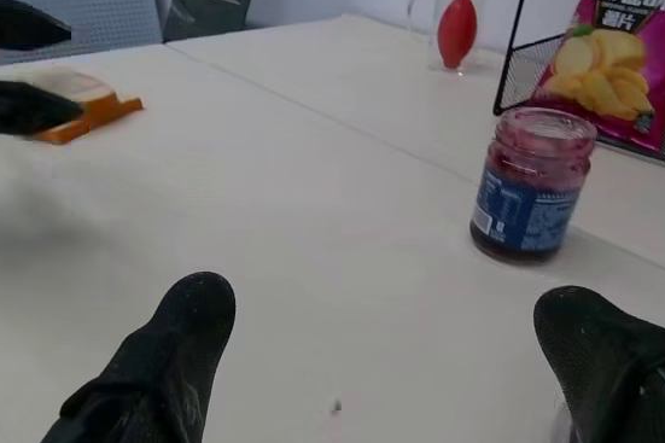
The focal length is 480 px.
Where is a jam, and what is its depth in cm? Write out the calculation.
Pixel: (532, 180)
Endpoints: (513, 259), (551, 110)
Size in the image = √((551 - 513)² + (259 - 110)²) = 154 px
Actual size ≈ 8.9 cm
Distance from the camera = focal length · actual size / size in the image = 480 · 8.9 / 154 = 27.7 cm
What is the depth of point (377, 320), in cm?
24.7
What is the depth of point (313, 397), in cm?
20.8
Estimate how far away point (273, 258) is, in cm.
28.2
